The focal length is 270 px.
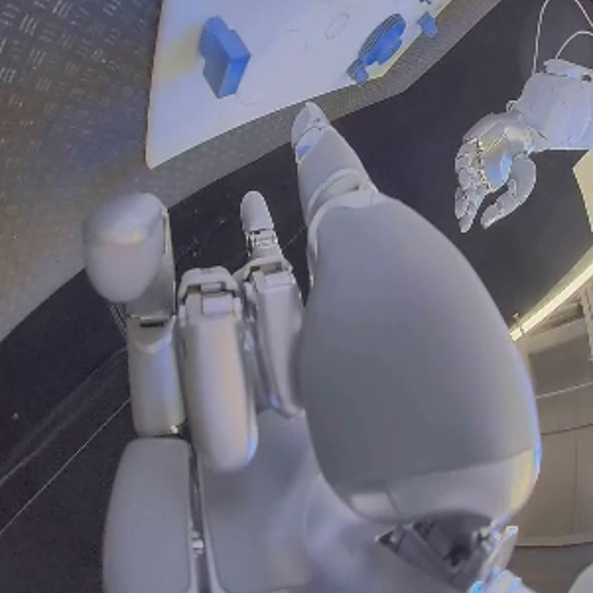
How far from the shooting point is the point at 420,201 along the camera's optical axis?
99.6 centimetres

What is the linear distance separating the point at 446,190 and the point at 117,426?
130.5cm

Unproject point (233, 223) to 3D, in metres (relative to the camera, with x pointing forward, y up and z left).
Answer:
(0.825, 0.181, 0.203)

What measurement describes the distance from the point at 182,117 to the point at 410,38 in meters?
0.347

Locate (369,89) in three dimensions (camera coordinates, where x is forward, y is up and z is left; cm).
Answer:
(40.9, 30.1, -12.9)

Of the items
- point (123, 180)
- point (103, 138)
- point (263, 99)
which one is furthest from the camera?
point (263, 99)

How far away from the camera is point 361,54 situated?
0.223 metres

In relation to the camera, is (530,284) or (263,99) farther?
(530,284)

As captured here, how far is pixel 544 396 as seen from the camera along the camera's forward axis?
6.443 feet

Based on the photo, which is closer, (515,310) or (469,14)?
(469,14)

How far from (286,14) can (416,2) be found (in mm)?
194

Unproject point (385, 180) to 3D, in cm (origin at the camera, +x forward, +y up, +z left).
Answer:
(101.9, 38.6, -36.9)

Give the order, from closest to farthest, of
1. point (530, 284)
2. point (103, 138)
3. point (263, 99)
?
1. point (103, 138)
2. point (263, 99)
3. point (530, 284)

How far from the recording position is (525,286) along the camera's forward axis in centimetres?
94.5

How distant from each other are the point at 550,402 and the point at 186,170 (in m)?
3.342

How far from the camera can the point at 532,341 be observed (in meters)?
2.116

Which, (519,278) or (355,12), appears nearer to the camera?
(355,12)

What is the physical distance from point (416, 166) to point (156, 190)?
1.030 metres

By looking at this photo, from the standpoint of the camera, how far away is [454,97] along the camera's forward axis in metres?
0.792

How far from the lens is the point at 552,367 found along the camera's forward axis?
1941 millimetres

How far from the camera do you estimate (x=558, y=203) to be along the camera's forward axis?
2.488 feet

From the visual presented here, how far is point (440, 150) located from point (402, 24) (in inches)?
34.22

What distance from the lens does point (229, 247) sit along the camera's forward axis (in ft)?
2.691
